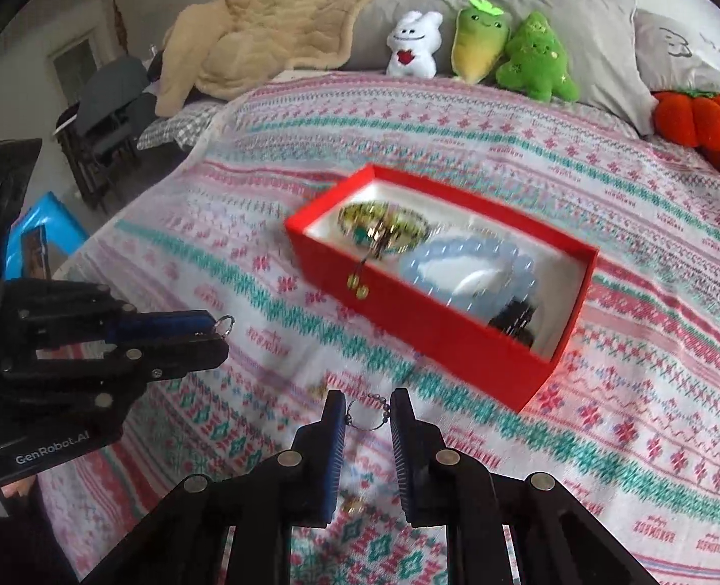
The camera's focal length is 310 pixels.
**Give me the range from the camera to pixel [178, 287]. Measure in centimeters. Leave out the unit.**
24.2

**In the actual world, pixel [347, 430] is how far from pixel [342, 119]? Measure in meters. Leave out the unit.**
0.426

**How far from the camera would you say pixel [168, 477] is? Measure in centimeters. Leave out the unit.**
13.7

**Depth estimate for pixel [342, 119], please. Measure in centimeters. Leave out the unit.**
41.9

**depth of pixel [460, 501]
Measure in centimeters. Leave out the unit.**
5.7

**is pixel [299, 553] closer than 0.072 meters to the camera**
Nope

